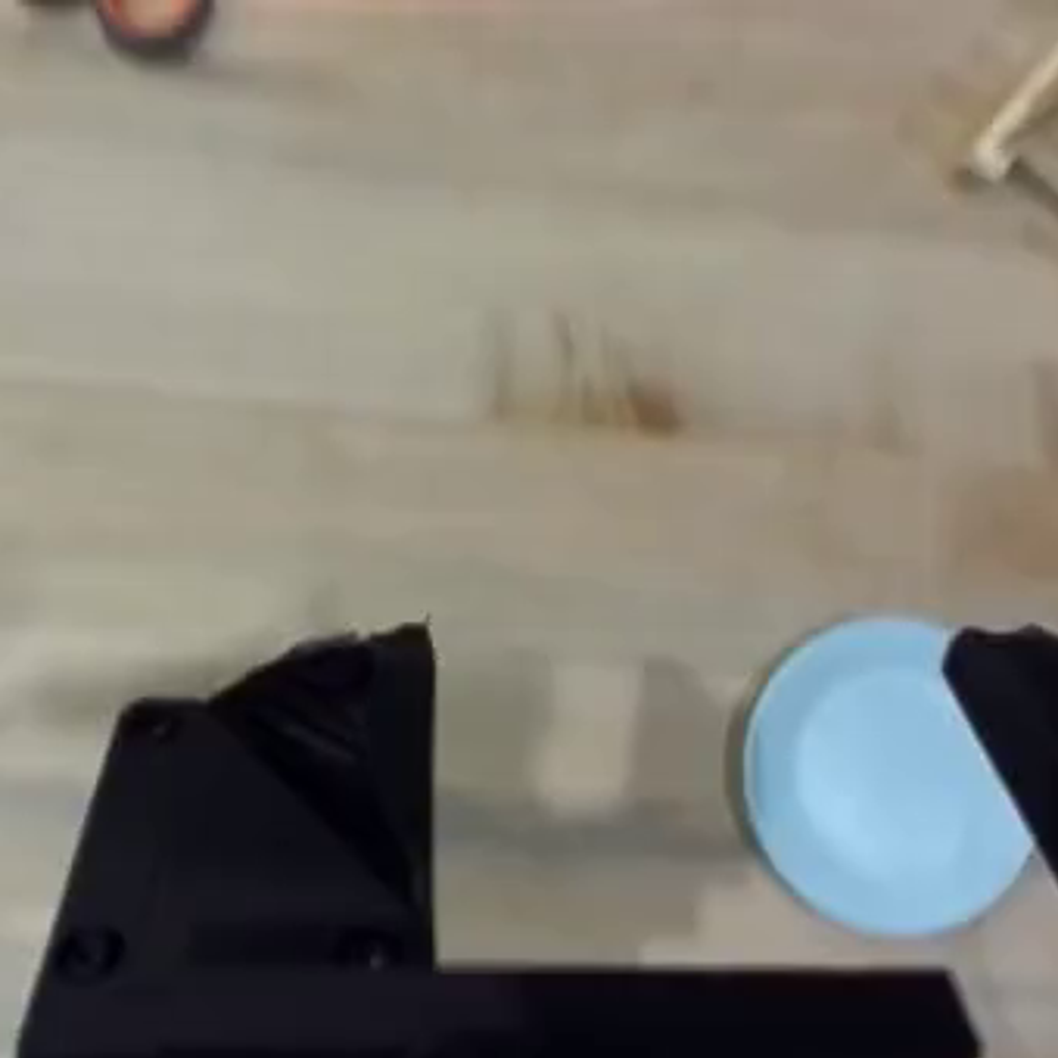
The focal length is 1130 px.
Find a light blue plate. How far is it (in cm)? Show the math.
Pixel: (885, 819)
Edge pixels: (816, 637), (930, 933)
Size in the image = sqrt((930 - 816)^2 + (933 - 637)^2) = 317 px
Physical size: about 11.2 cm
Depth = focal length * physical size / size in the image = 1130 * 11.2 / 317 = 39.9 cm
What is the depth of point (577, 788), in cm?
40.0
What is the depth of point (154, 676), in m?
0.39
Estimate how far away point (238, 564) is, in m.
0.40
